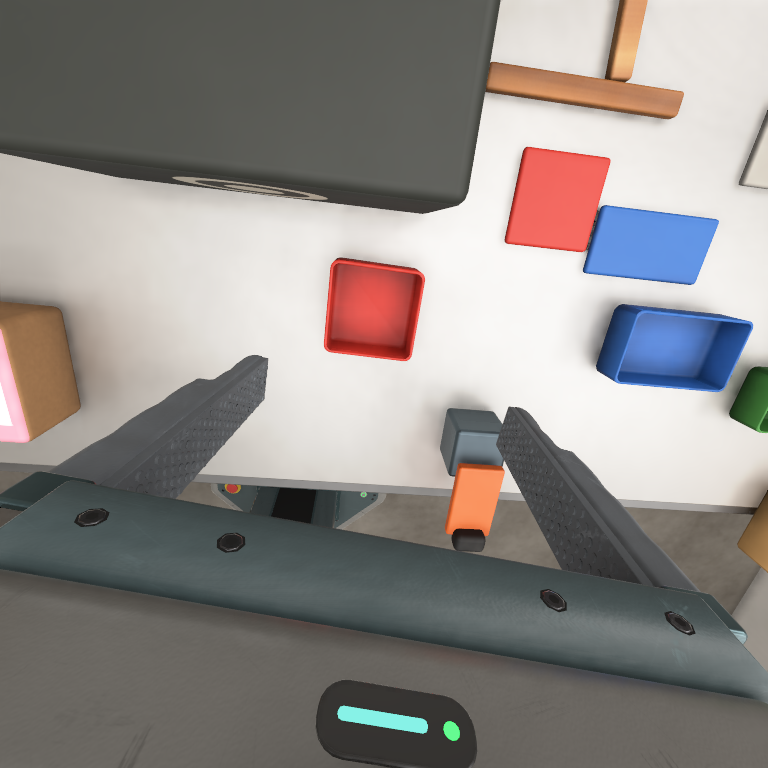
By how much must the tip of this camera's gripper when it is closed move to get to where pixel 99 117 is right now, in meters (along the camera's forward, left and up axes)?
(0.009, 0.161, 0.160)

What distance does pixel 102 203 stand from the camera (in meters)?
0.365

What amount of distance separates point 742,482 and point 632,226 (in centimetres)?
40.2

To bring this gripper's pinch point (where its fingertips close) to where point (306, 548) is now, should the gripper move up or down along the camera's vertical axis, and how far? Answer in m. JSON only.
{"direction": "down", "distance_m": 0.020}

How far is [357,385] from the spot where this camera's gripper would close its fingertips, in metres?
0.240

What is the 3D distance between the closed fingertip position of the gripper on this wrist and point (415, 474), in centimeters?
30.9

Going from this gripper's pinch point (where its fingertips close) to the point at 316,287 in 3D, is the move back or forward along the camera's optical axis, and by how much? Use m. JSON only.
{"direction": "forward", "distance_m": 0.195}

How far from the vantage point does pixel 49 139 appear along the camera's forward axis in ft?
0.721

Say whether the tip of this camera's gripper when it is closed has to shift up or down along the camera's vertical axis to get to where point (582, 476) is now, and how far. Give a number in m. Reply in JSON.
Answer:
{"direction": "down", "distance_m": 0.024}

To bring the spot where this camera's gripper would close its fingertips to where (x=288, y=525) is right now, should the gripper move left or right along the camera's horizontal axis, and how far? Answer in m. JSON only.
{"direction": "left", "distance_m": 0.019}

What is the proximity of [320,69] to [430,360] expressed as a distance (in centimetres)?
28.3

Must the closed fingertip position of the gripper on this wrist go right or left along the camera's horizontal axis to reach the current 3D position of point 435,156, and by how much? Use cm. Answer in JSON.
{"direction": "right", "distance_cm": 3.0}

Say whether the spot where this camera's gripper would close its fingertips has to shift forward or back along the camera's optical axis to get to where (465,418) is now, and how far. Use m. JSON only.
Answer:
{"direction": "forward", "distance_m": 0.227}

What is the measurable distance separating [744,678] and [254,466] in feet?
1.559

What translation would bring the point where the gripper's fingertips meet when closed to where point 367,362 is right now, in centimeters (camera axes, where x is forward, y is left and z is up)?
(22.8, 2.0, 3.4)

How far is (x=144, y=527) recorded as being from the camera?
67mm

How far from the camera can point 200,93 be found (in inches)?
8.45

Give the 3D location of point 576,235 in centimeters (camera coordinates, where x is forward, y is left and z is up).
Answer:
(38.8, -19.4, 14.9)

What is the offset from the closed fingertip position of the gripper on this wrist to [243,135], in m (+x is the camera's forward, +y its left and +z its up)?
(0.015, 0.082, 0.154)

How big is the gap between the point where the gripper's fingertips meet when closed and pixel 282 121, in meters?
0.172
